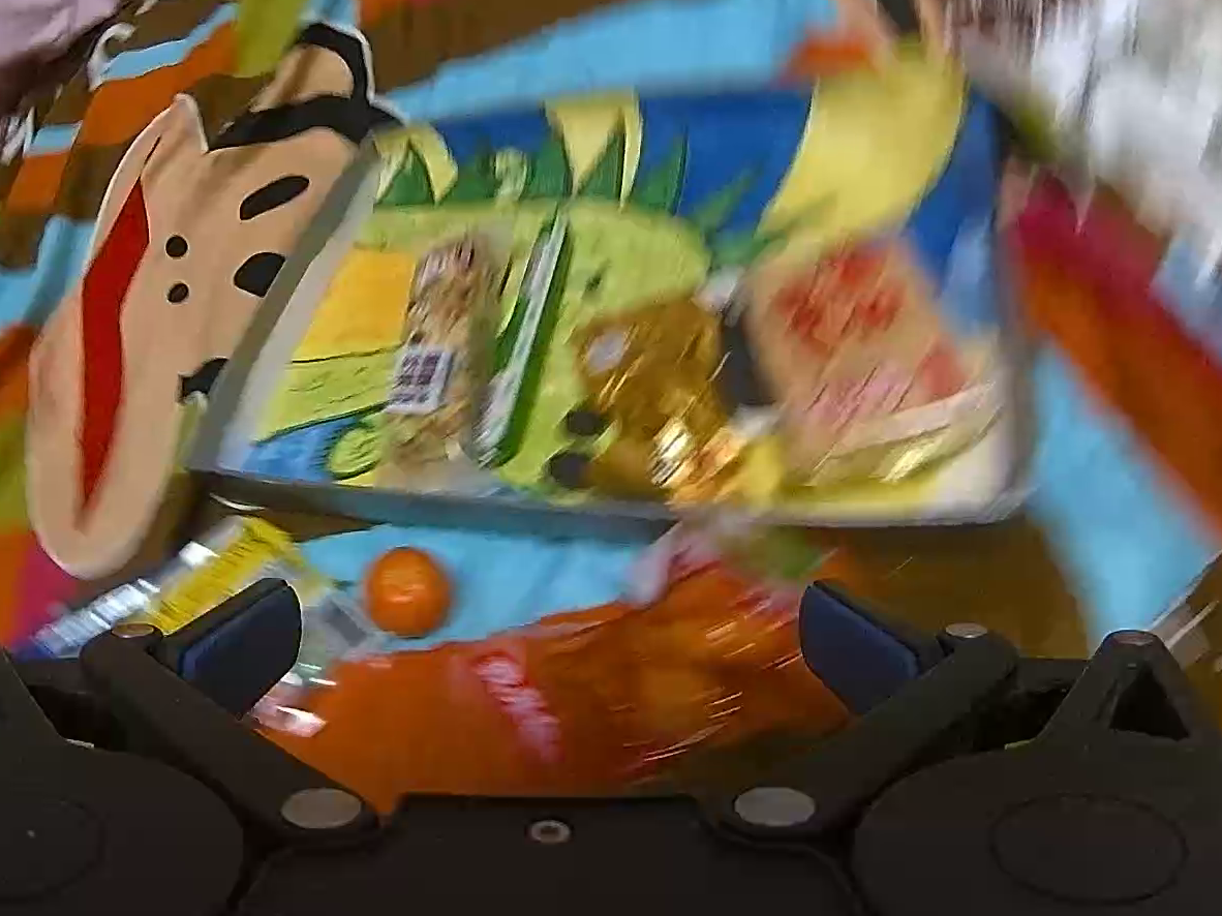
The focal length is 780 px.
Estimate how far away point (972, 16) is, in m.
0.379
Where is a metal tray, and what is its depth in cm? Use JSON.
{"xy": [438, 505], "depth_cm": 28.6}
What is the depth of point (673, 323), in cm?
31.5
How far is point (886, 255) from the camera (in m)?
0.280
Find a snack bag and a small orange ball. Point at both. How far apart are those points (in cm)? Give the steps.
Snack bag: at (542, 706), depth ≈ 23.3 cm
Small orange ball: at (409, 589), depth ≈ 27.1 cm
Difference in the image plane ≈ 5.6 cm
Depth difference = 27.1 − 23.3 = 3.8 cm
Straight-line distance = √(difference in the image plane² + depth difference²) = √(5.6² + 3.8²) = 6.8 cm
